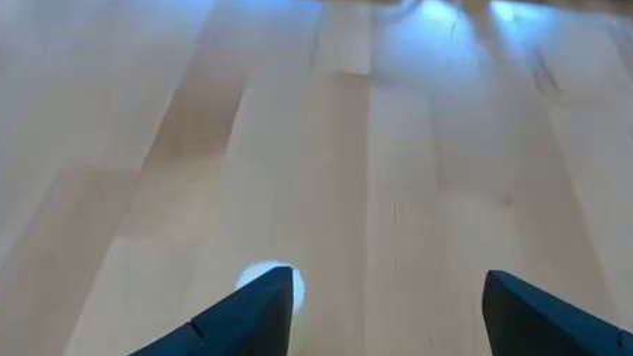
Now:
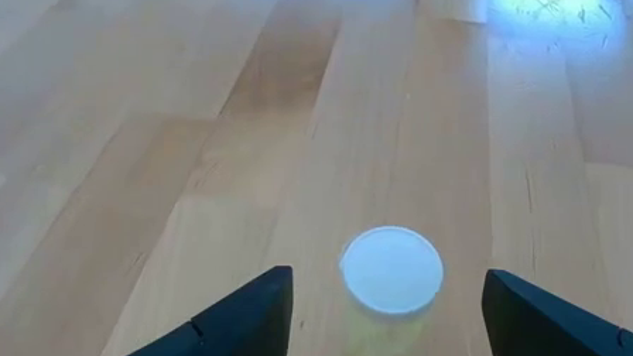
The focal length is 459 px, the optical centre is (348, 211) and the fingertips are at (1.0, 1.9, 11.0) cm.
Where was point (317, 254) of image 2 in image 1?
[224, 280]
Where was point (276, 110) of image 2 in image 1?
[193, 158]
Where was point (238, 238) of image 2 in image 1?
[162, 270]
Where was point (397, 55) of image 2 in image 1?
[295, 106]
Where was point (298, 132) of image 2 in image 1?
[212, 177]
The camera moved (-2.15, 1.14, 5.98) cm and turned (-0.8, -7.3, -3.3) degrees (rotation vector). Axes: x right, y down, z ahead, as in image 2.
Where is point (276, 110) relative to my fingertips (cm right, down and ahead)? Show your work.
Same point in image 1: (193, 158)
Lens distortion: small
Corrected for the turn = (193, 158) rotated by (0.8, 7.3, 3.3) degrees = (259, 146)
Disparity in y = 146 - 110 = 36 px
Pixels from centre = 146 - 211 = -65 px
Depth = (focal length * move down - pixels from centre * move ahead) / disparity = (459 * 1.14 - (-65) * 5.98) / 36 = (523.26 - (-388.7)) / 36 = 911.96 / 36 = 25.3 cm
Right of the camera = (x - centre x) * depth / focal length = (276 - 348) * 25.3 / 459 = -4.0 cm
Down from the camera = (y - centre y) * depth / focal length = (110 - 211) * 25.3 / 459 = -5.6 cm
Offset = (right, down, depth) - fingertips = (-4.0, -5.6, 25.3) - (1.0, 1.9, 11.0) = (-5.0, -7.5, 14.3) cm
If I closed now, would that point be between the fingertips? no
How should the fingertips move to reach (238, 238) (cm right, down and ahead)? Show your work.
Same point in image 1: (162, 270)
Lens distortion: small
Corrected for the turn = (162, 270) rotated by (0.8, 7.3, 3.3) degrees = (225, 252)
Disparity in y = 252 - 238 = 14 px
Pixels from centre = 252 - 211 = 41 px
Depth = (focal length * move down - pixels from centre * move ahead) / disparity = (459 * 1.14 - 41 * 5.98) / 14 = (523.26 - 245.18) / 14 = 278.08 / 14 = 19.9 cm
Right of the camera = (x - centre x) * depth / focal length = (238 - 348) * 19.9 / 459 = -4.8 cm
Down from the camera = (y - centre y) * depth / focal length = (238 - 211) * 19.9 / 459 = 1.2 cm
Offset = (right, down, depth) - fingertips = (-4.8, 1.2, 19.9) - (1.0, 1.9, 11.0) = (-5.8, -0.7, 8.9) cm
If I closed now, would that point be between the fingertips? no
